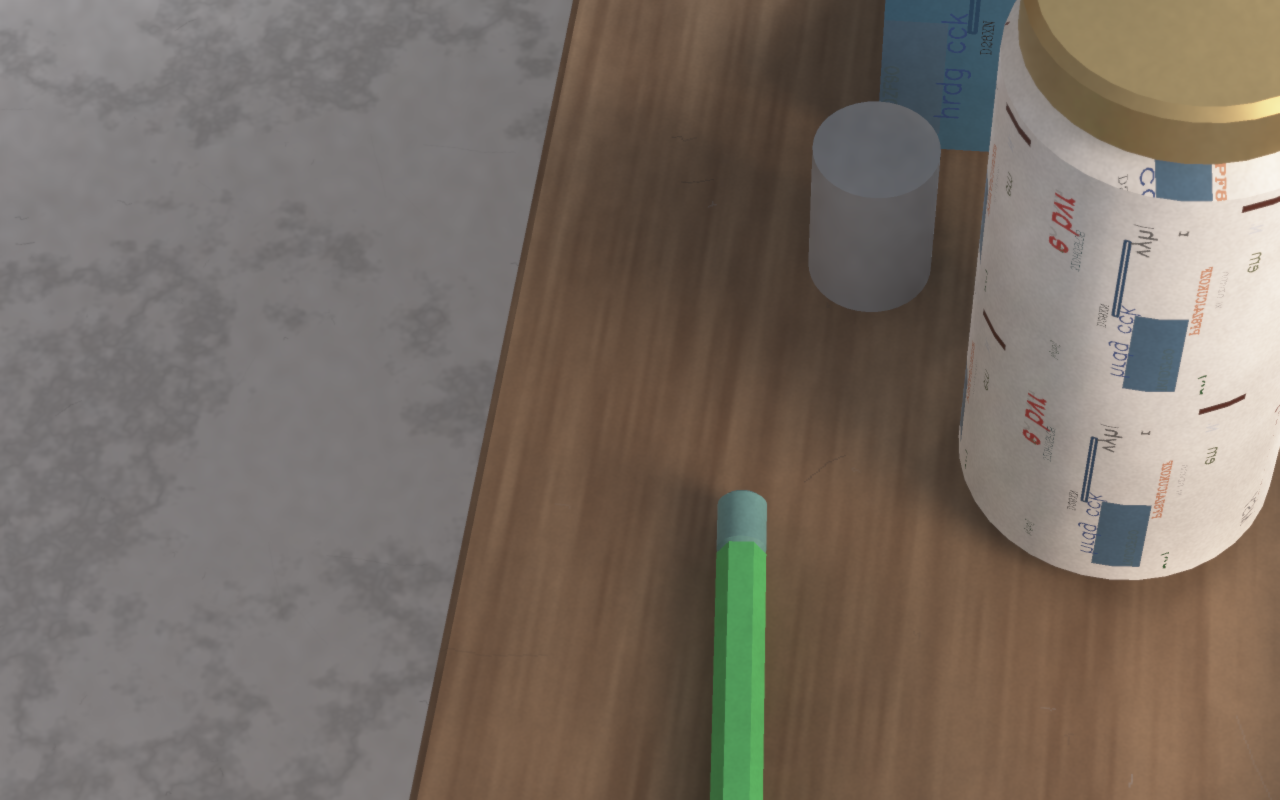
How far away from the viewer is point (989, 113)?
0.71 m

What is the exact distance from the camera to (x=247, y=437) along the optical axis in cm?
179.1

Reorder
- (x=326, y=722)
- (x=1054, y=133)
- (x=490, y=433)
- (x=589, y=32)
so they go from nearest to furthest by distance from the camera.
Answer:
1. (x=1054, y=133)
2. (x=490, y=433)
3. (x=589, y=32)
4. (x=326, y=722)

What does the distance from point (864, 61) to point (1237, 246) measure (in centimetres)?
20.0

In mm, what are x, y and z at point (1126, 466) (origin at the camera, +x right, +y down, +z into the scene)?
(97, 13, 608)

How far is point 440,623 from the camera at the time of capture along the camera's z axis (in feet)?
5.62

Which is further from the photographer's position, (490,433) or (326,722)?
(326,722)

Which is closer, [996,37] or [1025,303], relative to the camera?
[1025,303]

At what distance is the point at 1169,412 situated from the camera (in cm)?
59.2

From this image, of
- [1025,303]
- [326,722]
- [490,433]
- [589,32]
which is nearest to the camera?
[1025,303]

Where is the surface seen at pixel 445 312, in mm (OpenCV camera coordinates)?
(-118, -53, 1844)

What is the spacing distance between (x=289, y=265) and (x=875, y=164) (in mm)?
1232

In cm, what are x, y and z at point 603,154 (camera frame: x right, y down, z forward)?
(-0.9, -5.8, 72.2)

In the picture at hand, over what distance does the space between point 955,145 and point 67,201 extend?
1263 mm

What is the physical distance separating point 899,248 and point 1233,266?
0.13 meters

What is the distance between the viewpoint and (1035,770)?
2.036ft

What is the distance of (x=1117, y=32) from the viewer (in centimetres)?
53.9

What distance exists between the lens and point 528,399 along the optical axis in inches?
26.75

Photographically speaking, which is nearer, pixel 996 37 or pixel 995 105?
pixel 995 105

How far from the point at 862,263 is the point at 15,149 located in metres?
1.33

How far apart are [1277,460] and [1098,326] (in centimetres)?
10.7

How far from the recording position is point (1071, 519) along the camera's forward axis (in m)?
0.63

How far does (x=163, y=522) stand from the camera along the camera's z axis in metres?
1.76
